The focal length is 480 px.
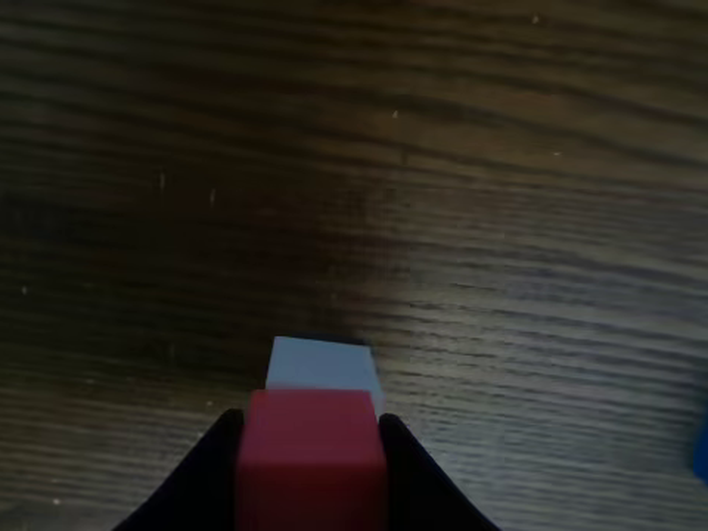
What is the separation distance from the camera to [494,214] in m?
0.126

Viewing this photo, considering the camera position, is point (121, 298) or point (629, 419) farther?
point (629, 419)

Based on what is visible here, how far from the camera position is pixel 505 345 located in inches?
5.29

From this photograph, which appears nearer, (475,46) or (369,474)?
(369,474)

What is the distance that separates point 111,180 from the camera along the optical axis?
0.377 ft

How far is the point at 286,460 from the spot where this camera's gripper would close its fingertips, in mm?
16

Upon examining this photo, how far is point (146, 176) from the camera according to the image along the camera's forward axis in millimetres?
116

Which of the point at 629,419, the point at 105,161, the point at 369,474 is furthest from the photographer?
the point at 629,419

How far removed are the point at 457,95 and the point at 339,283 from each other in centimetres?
5.5

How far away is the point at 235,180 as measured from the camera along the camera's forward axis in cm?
11.8

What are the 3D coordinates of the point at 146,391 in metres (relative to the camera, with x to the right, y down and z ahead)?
(-0.058, 0.035, 0.128)

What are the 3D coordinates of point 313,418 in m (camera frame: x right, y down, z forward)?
(-0.008, 0.030, 0.093)

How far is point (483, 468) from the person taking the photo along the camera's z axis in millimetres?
142

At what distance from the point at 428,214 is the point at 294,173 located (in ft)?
0.117

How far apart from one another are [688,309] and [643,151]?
0.045 m

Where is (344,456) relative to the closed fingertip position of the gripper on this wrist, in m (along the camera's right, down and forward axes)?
(0.008, -0.003, -0.014)

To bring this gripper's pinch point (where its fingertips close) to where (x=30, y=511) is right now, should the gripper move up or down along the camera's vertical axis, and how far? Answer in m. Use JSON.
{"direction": "down", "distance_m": 0.037}

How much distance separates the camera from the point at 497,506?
0.145m

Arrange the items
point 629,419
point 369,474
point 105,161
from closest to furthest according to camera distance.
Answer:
point 369,474 → point 105,161 → point 629,419

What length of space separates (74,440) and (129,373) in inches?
1.06

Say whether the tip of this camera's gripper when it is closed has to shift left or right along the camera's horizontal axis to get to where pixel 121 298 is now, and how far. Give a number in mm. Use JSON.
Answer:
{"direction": "left", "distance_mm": 52}

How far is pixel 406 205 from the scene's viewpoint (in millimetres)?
124

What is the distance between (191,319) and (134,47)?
6.9 centimetres

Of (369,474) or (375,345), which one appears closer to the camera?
(369,474)

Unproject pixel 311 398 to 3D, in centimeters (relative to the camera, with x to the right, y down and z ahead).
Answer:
(-0.9, 2.8, 9.9)

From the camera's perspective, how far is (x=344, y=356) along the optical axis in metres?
0.125

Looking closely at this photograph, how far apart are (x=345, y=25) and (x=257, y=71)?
0.023 m
